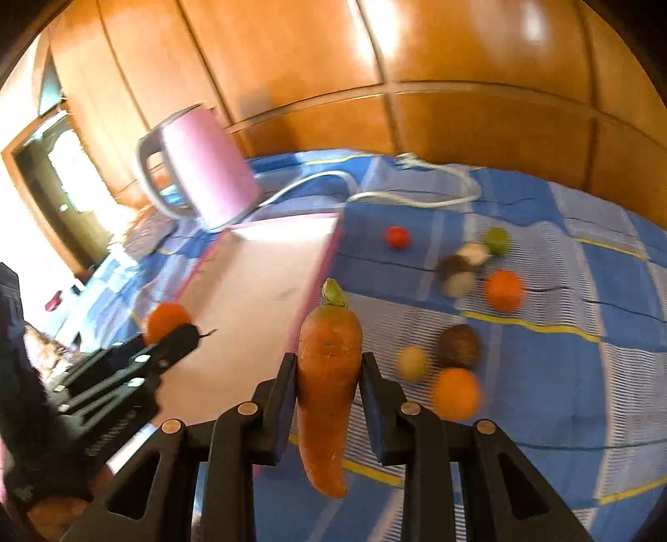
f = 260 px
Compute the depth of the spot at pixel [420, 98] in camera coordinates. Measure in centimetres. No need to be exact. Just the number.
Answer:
32
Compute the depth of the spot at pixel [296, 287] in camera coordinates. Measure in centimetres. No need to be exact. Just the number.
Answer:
29
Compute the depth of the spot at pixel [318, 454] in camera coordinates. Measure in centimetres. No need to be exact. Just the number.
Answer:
10
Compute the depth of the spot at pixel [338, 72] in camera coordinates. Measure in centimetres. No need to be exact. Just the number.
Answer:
34
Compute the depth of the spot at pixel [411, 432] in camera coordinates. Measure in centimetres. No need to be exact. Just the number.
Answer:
7
